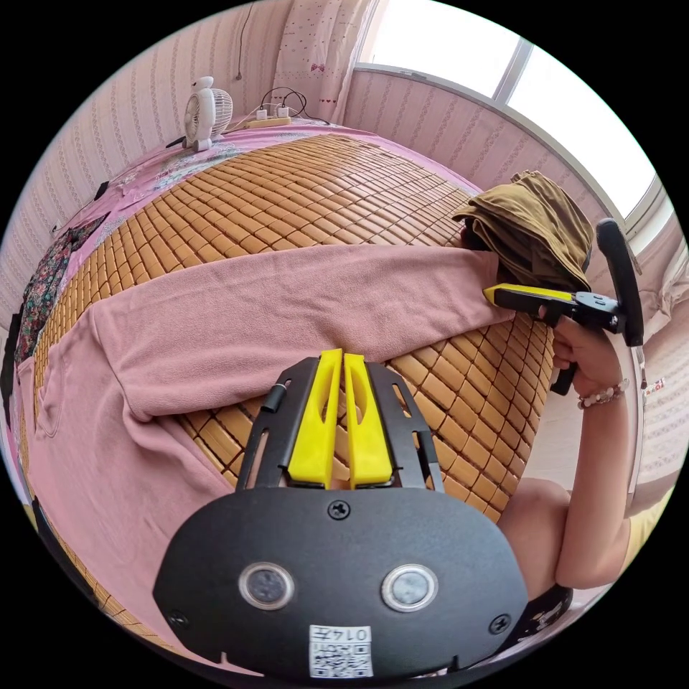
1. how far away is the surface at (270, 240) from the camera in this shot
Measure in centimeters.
Around 21.8 cm.
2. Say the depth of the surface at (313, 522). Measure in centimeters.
Around 4.3 cm.
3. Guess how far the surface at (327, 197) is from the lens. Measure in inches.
Around 10.8 in.
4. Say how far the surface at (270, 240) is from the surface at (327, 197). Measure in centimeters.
Around 14.1 cm.
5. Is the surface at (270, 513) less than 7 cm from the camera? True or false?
True.
